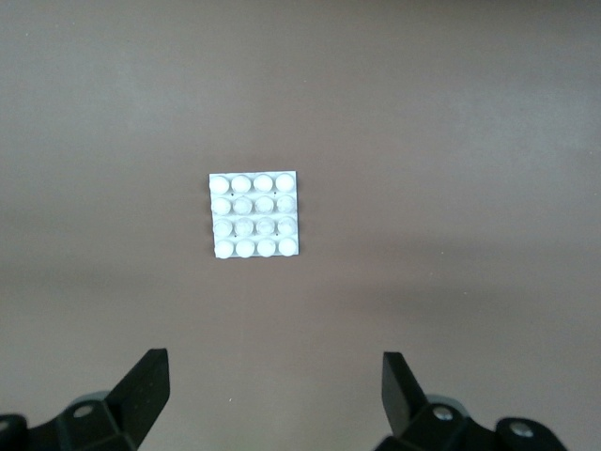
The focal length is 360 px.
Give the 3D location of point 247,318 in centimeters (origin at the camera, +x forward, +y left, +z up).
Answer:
(58.5, 8.9, -14.7)

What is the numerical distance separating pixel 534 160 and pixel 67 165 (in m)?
0.70

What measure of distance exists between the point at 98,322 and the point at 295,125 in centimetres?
44.2

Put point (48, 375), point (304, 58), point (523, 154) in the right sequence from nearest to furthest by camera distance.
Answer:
point (304, 58), point (523, 154), point (48, 375)

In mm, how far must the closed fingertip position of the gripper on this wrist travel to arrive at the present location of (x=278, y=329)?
440

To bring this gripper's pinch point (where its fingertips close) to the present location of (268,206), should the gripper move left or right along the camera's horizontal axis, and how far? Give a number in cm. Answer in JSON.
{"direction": "left", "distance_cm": 4.1}

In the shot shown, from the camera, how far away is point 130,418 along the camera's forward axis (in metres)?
0.12

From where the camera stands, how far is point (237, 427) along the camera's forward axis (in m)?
0.62

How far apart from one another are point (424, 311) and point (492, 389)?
0.19m

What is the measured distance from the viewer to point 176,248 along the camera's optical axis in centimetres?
56.1

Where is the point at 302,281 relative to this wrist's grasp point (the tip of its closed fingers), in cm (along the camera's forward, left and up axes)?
(41.1, -1.1, -2.6)

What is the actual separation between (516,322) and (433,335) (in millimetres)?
139

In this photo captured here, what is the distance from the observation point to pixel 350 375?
0.61 meters

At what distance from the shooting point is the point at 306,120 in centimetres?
52.8

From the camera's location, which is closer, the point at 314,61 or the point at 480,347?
the point at 314,61

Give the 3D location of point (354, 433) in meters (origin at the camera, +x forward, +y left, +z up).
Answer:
(0.631, -0.090, -0.361)

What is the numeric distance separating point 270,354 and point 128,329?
235 mm

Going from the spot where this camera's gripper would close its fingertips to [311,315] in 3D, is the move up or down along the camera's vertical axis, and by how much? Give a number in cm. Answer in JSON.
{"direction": "down", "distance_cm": 8.2}

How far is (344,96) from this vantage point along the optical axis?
52.2cm

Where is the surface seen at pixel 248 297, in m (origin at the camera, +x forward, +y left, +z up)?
(0.579, 0.087, -0.112)

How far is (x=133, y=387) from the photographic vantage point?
11.9cm

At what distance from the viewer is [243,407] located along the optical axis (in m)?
0.62

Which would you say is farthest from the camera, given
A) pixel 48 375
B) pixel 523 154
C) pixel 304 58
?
pixel 48 375

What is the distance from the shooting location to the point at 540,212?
0.56 metres

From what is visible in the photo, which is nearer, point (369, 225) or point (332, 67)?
point (332, 67)

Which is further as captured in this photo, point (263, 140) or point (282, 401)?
point (282, 401)

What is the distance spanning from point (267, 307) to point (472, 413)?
40.7cm
